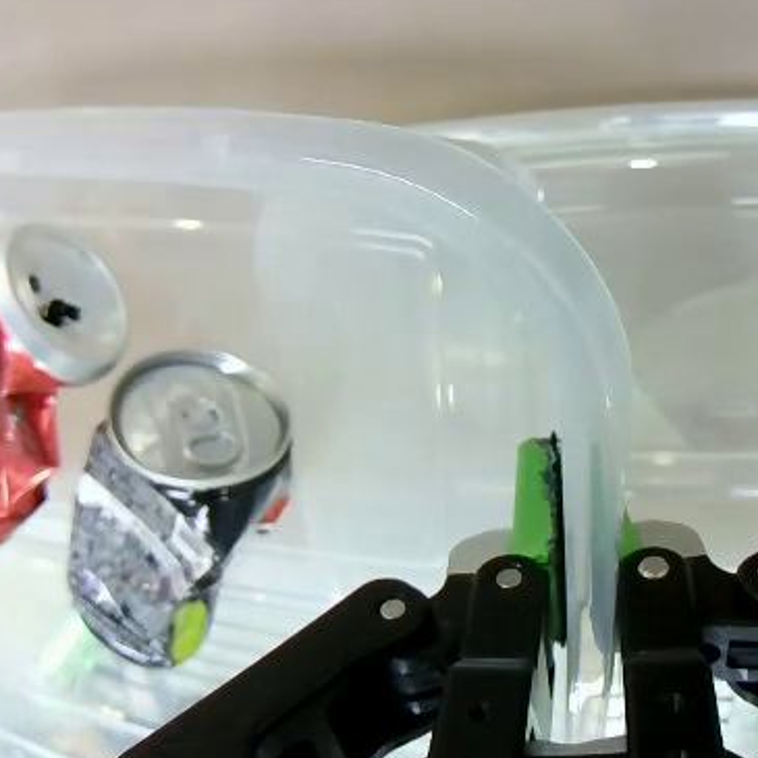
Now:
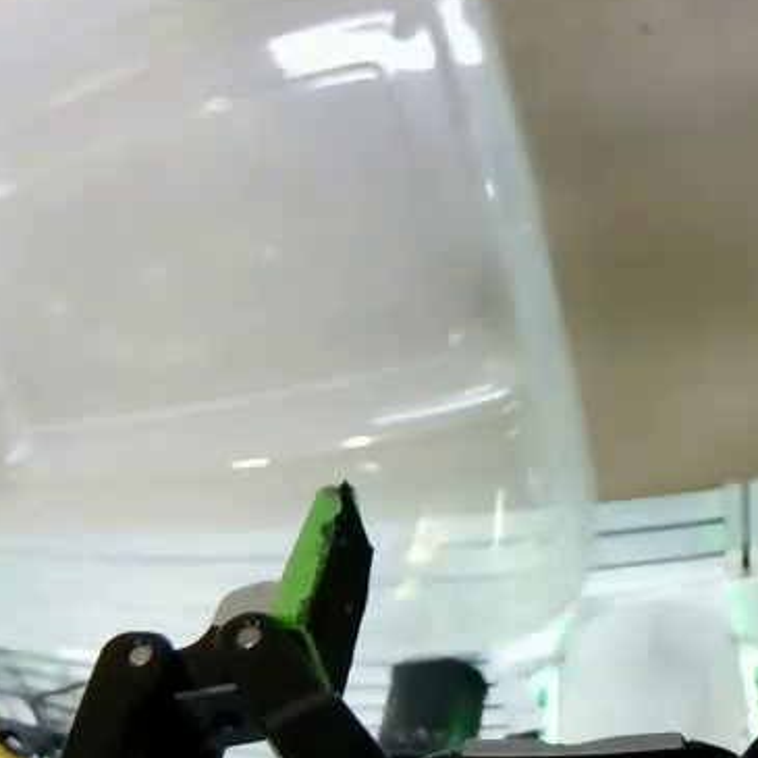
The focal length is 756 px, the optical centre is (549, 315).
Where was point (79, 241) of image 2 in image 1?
[673, 292]
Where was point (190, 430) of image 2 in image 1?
[707, 478]
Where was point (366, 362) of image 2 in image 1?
out of view
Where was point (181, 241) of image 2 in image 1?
out of view
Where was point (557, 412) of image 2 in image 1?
out of view
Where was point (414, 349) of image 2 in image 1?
out of view
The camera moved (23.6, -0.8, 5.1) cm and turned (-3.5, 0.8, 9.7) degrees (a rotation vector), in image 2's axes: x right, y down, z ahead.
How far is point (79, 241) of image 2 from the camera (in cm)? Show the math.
Match in image 1: (673, 292)
Lens distortion: too large to triangulate
Depth ≈ 26.7 cm
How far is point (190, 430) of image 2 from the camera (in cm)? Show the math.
Match in image 1: (707, 478)
Lens distortion: too large to triangulate
Depth ≈ 30.1 cm
